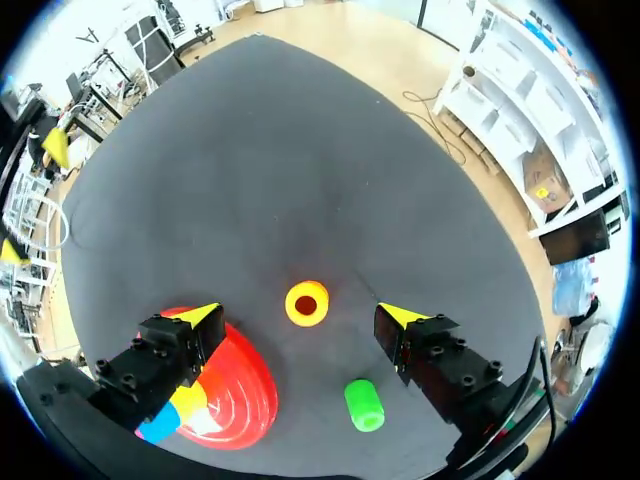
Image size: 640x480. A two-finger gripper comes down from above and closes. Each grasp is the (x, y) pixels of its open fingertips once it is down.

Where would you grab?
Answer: [[283, 282], [335, 319]]

